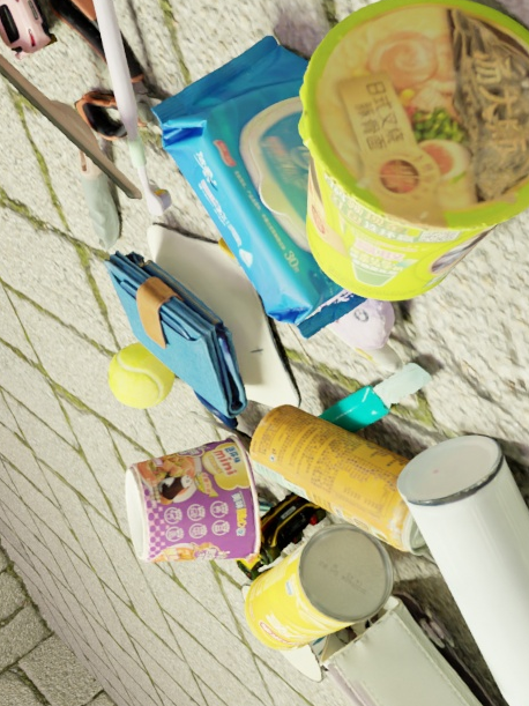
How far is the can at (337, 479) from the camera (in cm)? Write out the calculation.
Edge pixels: (249, 447), (423, 540)
True size across the line of sight ~ 14.1 cm
Size in the image = sqrt((423 - 249)**2 + (540 - 447)**2) = 197 px
Focal length ~ 1060 px
Depth = focal length * true size / size in the image = 1060 * 14.1 / 197 = 75.9 cm
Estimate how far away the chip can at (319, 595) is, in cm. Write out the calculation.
Edge pixels: (245, 615), (388, 555)
True size across the line of sight ~ 12.3 cm
Size in the image = sqrt((388 - 245)**2 + (615 - 555)**2) = 155 px
Depth = focal length * true size / size in the image = 1060 * 12.3 / 155 = 84.1 cm
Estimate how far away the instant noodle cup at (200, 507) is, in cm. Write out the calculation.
Edge pixels: (125, 499), (258, 500)
True size across the line of sight ~ 11.4 cm
Size in the image = sqrt((258 - 125)**2 + (500 - 499)**2) = 133 px
Depth = focal length * true size / size in the image = 1060 * 11.4 / 133 = 90.9 cm
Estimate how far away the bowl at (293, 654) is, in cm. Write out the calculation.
Edge pixels: (243, 597), (322, 665)
True size across the line of sight ~ 10.2 cm
Size in the image = sqrt((322 - 243)**2 + (665 - 597)**2) = 104 px
Depth = focal length * true size / size in the image = 1060 * 10.2 / 104 = 104.0 cm
